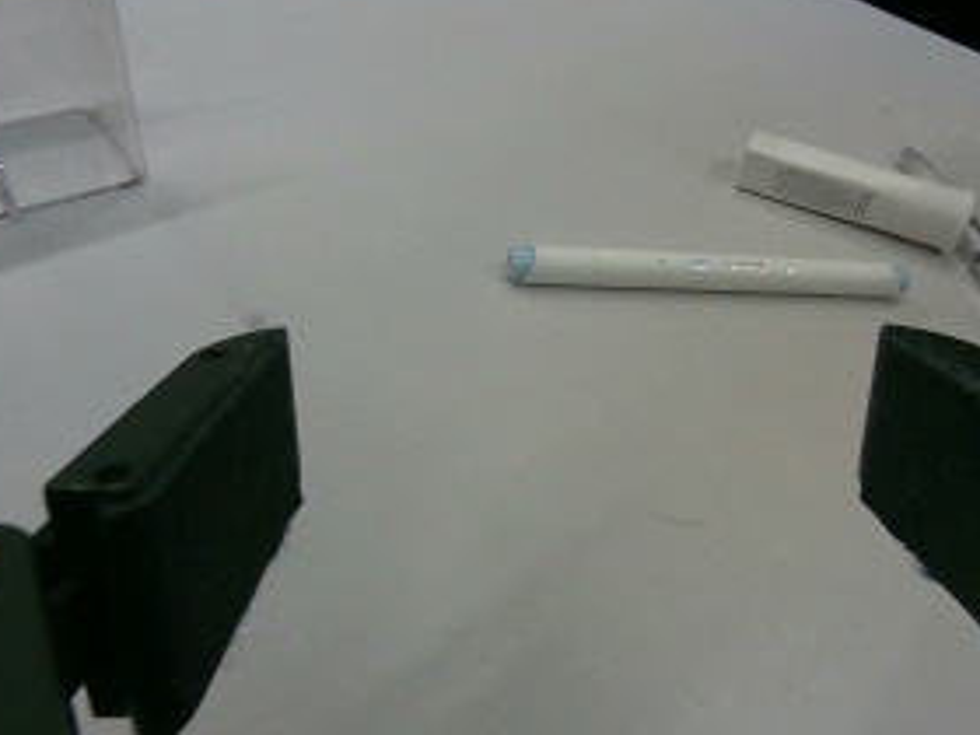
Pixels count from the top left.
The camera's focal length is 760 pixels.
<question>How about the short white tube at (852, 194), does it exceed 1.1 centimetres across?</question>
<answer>Yep</answer>
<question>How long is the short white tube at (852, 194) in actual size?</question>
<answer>3.5 inches</answer>
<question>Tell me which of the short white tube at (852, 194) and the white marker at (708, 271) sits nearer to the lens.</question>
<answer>The white marker</answer>
